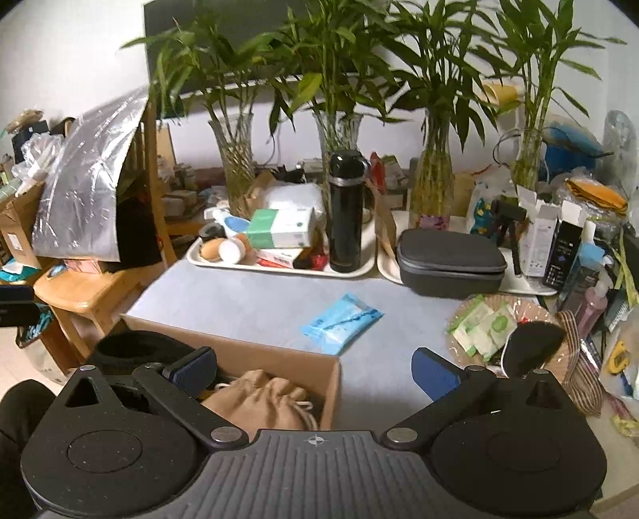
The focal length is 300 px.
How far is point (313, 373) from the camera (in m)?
0.260
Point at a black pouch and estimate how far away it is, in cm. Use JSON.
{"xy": [440, 264], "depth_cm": 48.2}
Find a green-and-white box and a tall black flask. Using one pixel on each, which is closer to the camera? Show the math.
Green-and-white box: pixel (274, 228), depth ~ 59.3 cm
Tall black flask: pixel (349, 168), depth ~ 47.4 cm
Compare the depths: 47.4 < 59.3
Answer: tall black flask
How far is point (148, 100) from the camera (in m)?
0.639
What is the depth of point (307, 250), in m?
0.614
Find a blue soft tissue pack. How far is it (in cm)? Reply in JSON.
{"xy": [349, 316], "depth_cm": 49.2}
